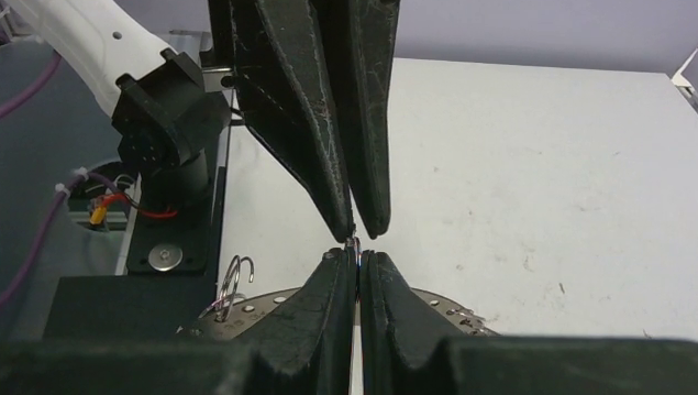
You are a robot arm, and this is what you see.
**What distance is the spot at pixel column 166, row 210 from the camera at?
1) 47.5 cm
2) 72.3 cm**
1) 47.5 cm

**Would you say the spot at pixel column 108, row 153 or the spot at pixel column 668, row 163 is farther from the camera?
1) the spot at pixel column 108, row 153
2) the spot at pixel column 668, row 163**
2) the spot at pixel column 668, row 163

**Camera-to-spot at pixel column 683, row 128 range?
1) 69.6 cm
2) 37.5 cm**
1) 69.6 cm

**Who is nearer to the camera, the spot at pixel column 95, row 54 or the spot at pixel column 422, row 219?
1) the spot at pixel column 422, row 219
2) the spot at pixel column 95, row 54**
2) the spot at pixel column 95, row 54

